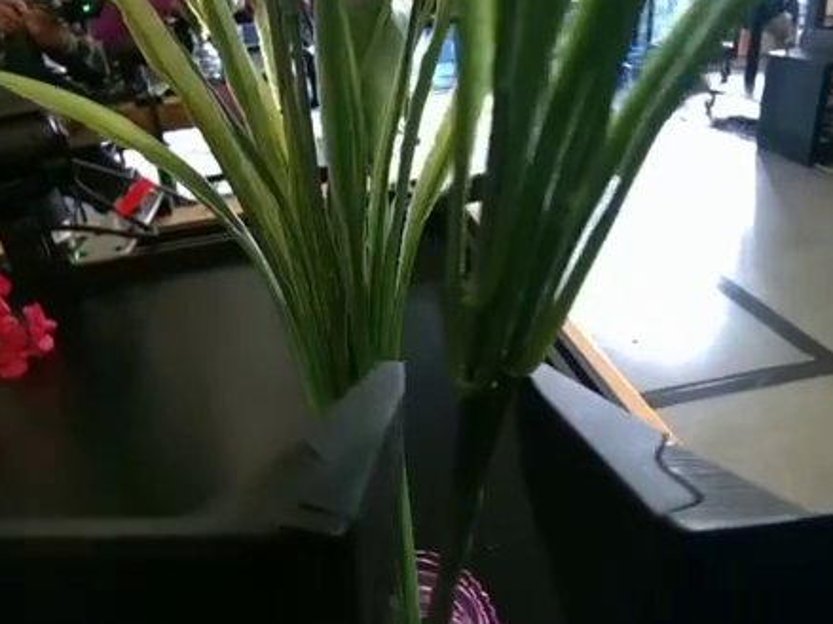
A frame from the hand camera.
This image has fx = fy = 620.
Please report the distance between the fingertips and the stem @ column 484, row 408. I need it in m. Digits only.
Answer:
0.008
